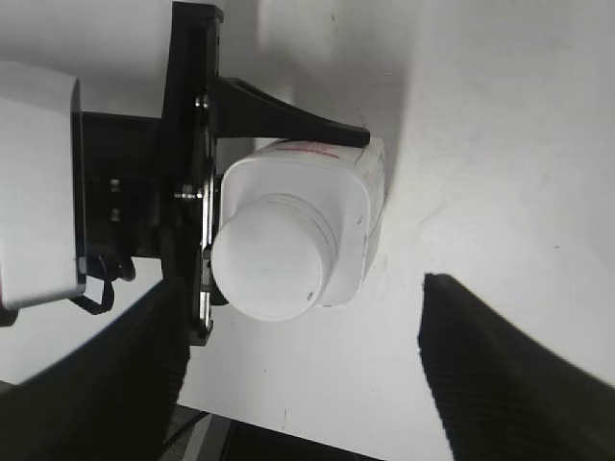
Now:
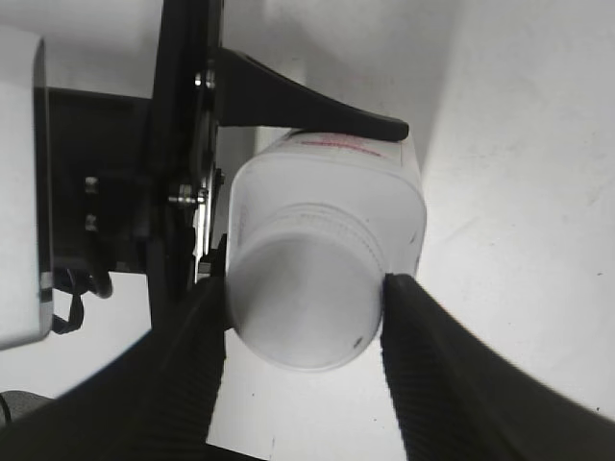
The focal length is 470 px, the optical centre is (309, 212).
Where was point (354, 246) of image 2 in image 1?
[305, 220]
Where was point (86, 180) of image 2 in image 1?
[111, 181]
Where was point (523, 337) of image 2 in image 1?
hidden
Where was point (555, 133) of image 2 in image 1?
[505, 127]
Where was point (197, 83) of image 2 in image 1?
[196, 104]
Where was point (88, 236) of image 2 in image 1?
[114, 227]
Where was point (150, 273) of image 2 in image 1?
[163, 257]
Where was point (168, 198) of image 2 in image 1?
[174, 195]
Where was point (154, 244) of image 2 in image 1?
[166, 232]
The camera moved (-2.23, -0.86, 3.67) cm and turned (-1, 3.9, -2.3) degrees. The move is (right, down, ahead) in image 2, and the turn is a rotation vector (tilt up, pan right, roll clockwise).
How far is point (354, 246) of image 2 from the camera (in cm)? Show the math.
In image 1: (305, 220)
Lens distortion: small
Corrected for the turn = (305, 220) rotated by (1, -3.9, 2.3) degrees = (273, 211)
Disparity in x = 273 - 354 = -81 px
Pixels from centre = 273 - 309 = -36 px
Depth = (focal length · move right - pixels from centre · move ahead) / disparity = (470 · (-2.23) - (-36) · 3.67) / (-81) = (-1048.1 - (-132.12)) / (-81) = -915.98 / (-81) = 11.3 cm
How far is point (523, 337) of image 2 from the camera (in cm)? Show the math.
In image 1: hidden, so can't triangulate
Estimated depth ≈ 23.3 cm
